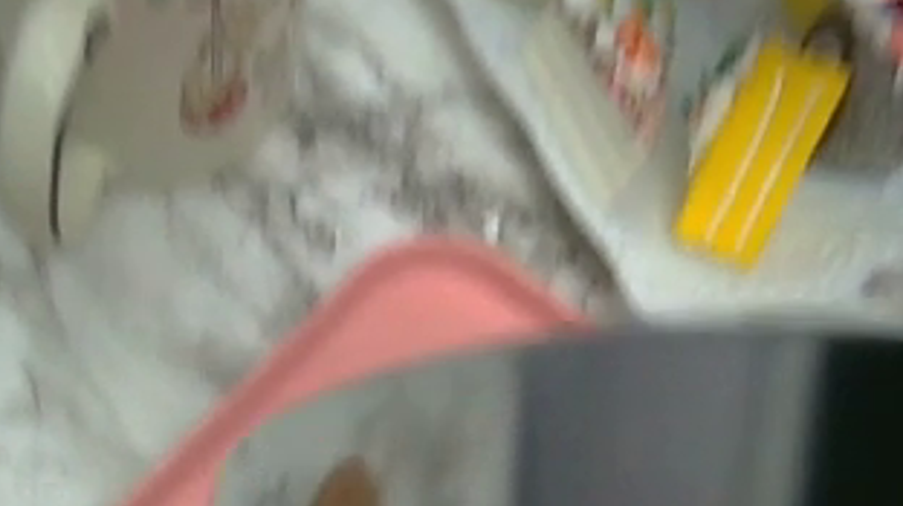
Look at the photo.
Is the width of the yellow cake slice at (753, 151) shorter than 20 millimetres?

No

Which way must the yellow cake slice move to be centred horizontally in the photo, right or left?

Left

